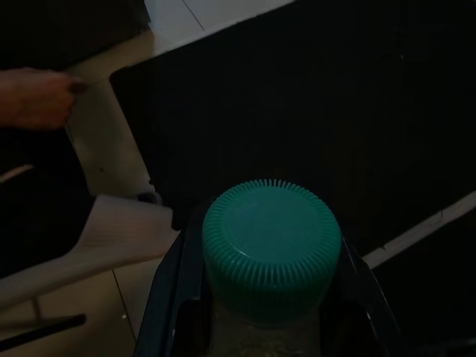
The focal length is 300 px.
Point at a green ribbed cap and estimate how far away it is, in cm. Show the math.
Location: (271, 236)
Endpoints: (204, 251), (339, 251)
Apparent size = 339 - 204 = 135 px
Actual size: about 2.9 cm
Depth = focal length * actual size / apparent size = 300 * 2.9 / 135 = 6.4 cm
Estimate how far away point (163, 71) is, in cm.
103.3
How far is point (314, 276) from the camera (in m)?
0.06
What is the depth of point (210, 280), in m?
0.07
